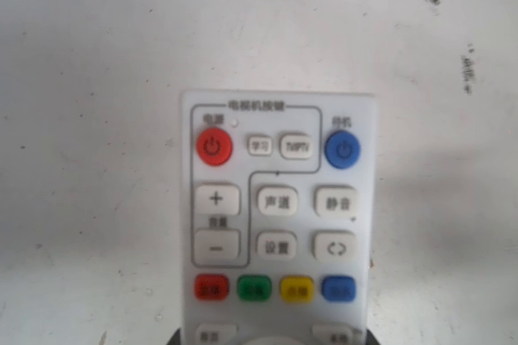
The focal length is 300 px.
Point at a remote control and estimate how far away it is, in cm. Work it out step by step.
Pixel: (277, 151)
Edge pixels: (183, 267), (368, 267)
Span in the image = 368 − 183 = 185 px
Physical span ≈ 4.5 cm
Depth = focal length × physical span ÷ span in the image = 300 × 4.5 ÷ 185 = 7.3 cm
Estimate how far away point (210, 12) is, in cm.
21.7
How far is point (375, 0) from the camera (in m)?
0.31
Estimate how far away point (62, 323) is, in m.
0.15
